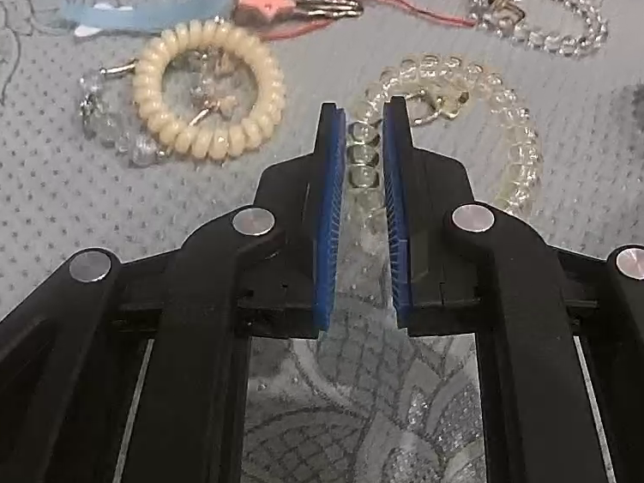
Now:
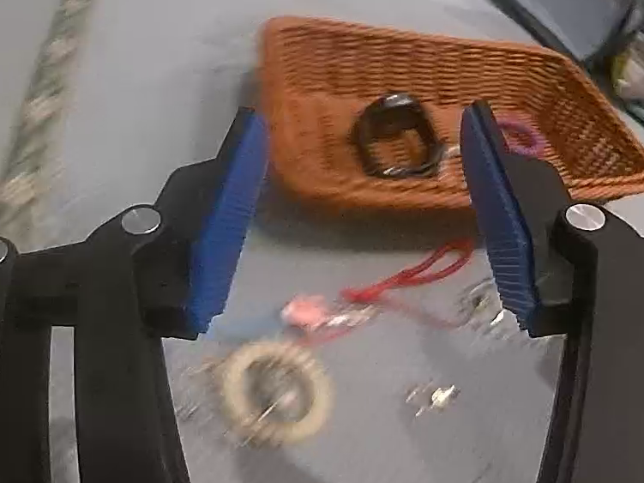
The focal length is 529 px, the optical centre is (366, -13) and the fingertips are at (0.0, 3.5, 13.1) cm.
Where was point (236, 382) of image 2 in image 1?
[160, 76]
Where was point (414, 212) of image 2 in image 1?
out of view
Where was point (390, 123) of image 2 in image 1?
out of view
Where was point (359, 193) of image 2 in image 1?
out of view
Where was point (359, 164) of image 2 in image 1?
out of view
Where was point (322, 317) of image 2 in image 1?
[286, 5]
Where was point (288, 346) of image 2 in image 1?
[231, 28]
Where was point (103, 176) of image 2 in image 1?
out of view
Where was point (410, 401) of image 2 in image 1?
[405, 106]
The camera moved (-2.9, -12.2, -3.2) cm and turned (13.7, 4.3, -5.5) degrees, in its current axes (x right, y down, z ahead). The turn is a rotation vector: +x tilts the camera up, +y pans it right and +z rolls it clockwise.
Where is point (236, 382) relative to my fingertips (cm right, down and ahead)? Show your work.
In image 1: (160, 76)
Lens distortion: too large to triangulate
Estimated depth ≈ 19.4 cm
Right of the camera ≈ -6.2 cm
Down from the camera ≈ 18.8 cm
Offset = (right, down, depth) - fingertips = (-6.2, 18.8, 19.4) - (0.0, 3.5, 13.1) = (-6.2, 15.3, 6.3) cm
Is that point where the fingertips would close? no
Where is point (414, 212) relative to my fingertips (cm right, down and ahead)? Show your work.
In image 1: out of view, so can't triangulate
Estimated depth ≈ 30.9 cm
Right of the camera ≈ 3.0 cm
Down from the camera ≈ 14.1 cm
Offset = (right, down, depth) - fingertips = (3.0, 14.1, 30.9) - (0.0, 3.5, 13.1) = (3.0, 10.6, 17.8) cm
Is that point where the fingertips would close? no
